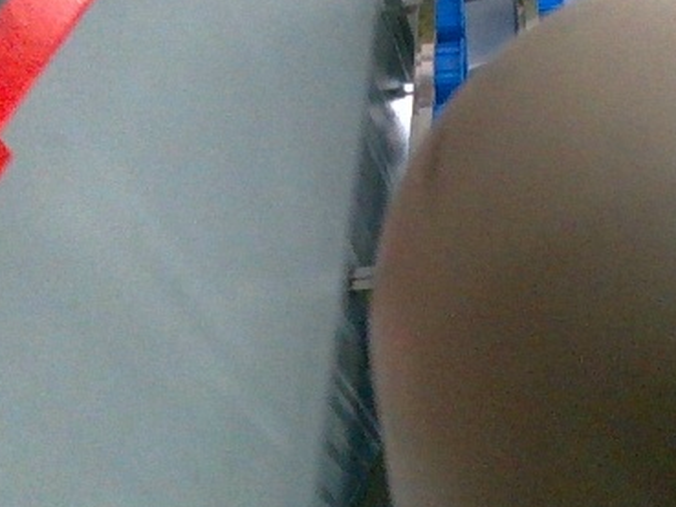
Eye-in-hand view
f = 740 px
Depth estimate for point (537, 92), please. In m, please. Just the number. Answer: 0.073
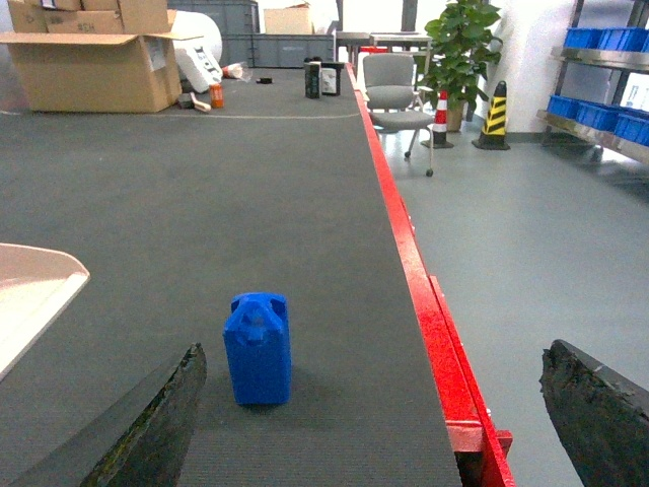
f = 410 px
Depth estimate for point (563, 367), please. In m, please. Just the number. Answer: 0.093
